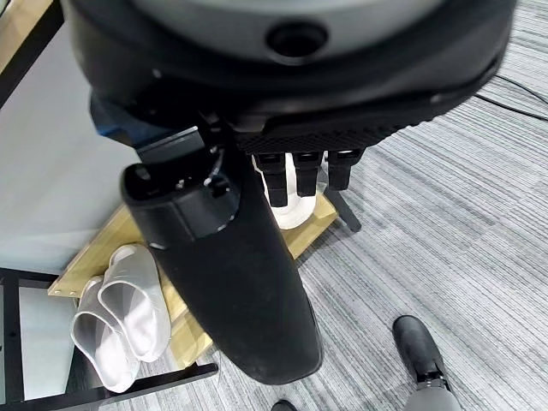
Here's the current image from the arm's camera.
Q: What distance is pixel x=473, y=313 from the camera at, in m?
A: 0.526 metres
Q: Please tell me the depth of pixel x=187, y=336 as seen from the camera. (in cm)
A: 64.0 centimetres
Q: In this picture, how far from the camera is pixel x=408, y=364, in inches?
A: 20.9 inches
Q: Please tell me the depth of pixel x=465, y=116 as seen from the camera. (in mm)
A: 641 millimetres
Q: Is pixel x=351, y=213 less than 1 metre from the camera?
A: yep
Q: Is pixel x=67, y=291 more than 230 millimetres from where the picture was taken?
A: yep
